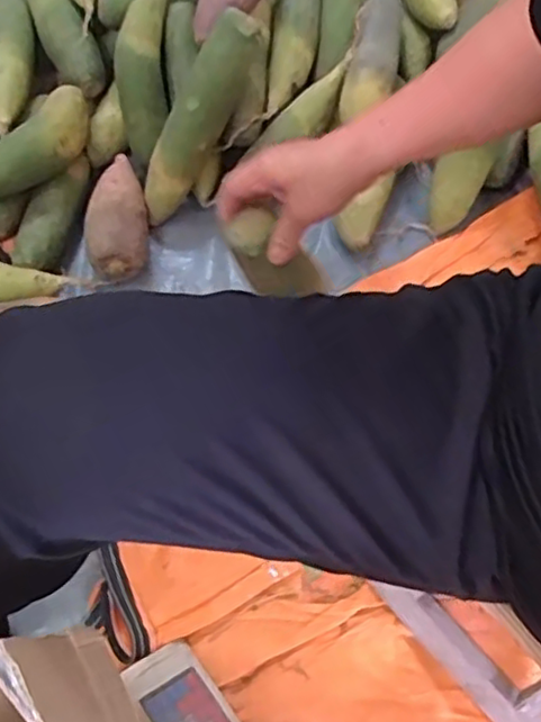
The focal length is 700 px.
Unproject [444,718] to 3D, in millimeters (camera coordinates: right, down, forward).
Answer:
(156, 322, 611)

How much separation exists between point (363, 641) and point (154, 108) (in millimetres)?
622

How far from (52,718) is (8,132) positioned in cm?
67.9

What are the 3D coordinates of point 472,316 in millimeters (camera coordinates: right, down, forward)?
(112, -23, 407)

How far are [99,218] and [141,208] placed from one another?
0.051m

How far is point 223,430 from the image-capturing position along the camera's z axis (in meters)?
0.326

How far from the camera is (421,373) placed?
0.367 m

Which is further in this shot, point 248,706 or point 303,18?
point 303,18

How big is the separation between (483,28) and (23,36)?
61.0 cm

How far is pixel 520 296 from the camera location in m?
0.417

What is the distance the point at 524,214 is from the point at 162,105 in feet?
1.470

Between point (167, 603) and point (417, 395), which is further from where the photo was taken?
point (167, 603)

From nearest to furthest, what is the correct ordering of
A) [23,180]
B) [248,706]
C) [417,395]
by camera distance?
1. [417,395]
2. [248,706]
3. [23,180]

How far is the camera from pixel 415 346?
0.373 metres

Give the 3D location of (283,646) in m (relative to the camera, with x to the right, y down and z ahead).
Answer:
(0.012, 0.272, 0.643)

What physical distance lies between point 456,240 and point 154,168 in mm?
361

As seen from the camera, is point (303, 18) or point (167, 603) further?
point (303, 18)

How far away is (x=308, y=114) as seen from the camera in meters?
0.840

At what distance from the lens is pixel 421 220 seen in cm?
87.7

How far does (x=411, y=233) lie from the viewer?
2.878 feet

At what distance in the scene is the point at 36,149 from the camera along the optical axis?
0.792 meters

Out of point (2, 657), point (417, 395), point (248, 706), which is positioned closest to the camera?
point (2, 657)

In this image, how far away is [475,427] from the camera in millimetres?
368
